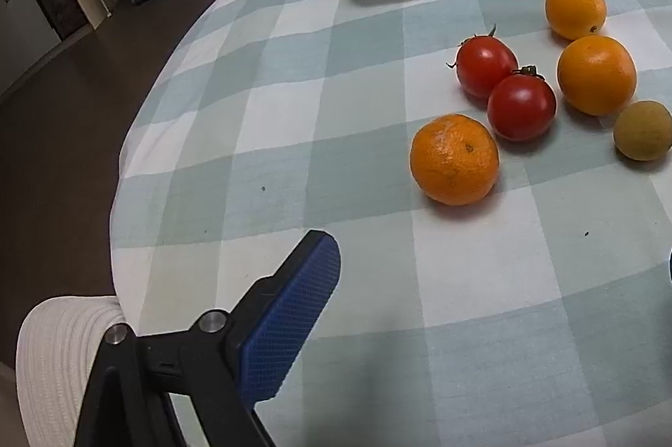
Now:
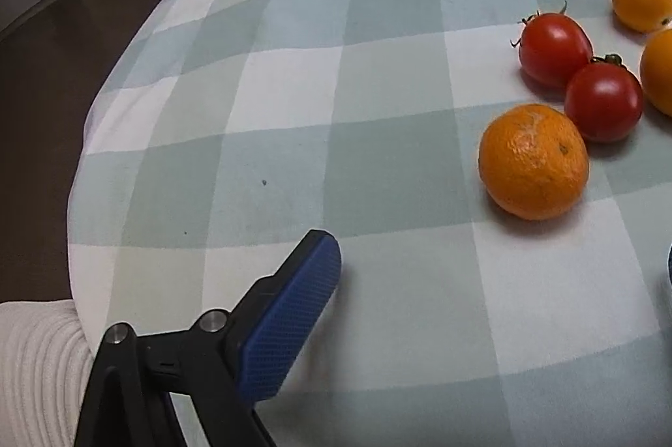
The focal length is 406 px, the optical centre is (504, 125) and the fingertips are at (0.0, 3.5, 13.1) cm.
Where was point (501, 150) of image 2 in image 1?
[420, 151]
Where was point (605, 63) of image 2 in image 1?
[521, 74]
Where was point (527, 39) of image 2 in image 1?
[461, 60]
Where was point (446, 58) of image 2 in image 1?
[403, 81]
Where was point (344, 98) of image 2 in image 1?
[323, 120]
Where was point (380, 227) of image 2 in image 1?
[346, 218]
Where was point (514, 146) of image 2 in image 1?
[428, 147]
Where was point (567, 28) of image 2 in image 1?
[493, 47]
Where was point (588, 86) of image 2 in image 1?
[504, 95]
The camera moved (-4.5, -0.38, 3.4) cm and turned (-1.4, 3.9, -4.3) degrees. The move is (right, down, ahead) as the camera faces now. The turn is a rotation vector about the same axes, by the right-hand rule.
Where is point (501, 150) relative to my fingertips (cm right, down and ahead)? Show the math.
Match in image 1: (420, 151)
Lens distortion: small
Corrected for the turn = (420, 151) rotated by (1.4, -3.9, 4.3) degrees = (389, 134)
Shift in x = 389 - 501 = -112 px
Pixels from centre = 389 - 504 = -115 px
Depth = (focal length * move right - pixels from centre * move ahead) / shift = (406 * (-4.5) - (-115) * 3.4) / (-112) = (-1827 - (-391)) / (-112) = -1436 / (-112) = 12.8 cm
Right of the camera = (x - centre x) * depth / focal length = (501 - 504) * 12.8 / 406 = -0.1 cm
Down from the camera = (y - centre y) * depth / focal length = (150 - 125) * 12.8 / 406 = 0.8 cm
From the fingertips = (right, down, depth) - fingertips = (-0.1, 0.8, 12.8) - (0.0, 3.5, 13.1) = (-0.1, -2.7, -0.3) cm
If I closed now, would that point be between the fingertips? no
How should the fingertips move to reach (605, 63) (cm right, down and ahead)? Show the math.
Match in image 1: (521, 74)
Lens distortion: small
Corrected for the turn = (521, 74) rotated by (1.4, -3.9, 4.3) degrees = (498, 64)
Shift in x = 498 - 605 = -107 px
Pixels from centre = 498 - 504 = -6 px
Depth = (focal length * move right - pixels from centre * move ahead) / shift = (406 * (-4.5) - (-6) * 3.4) / (-107) = (-1827 - (-20.4)) / (-107) = -1806.6 / (-107) = 16.9 cm
Right of the camera ~ 4.3 cm
Down from the camera ~ -2.7 cm
From the fingertips = (right, down, depth) - fingertips = (4.3, -2.7, 16.9) - (0.0, 3.5, 13.1) = (4.3, -6.2, 3.8) cm
If I closed now, would that point be between the fingertips? no
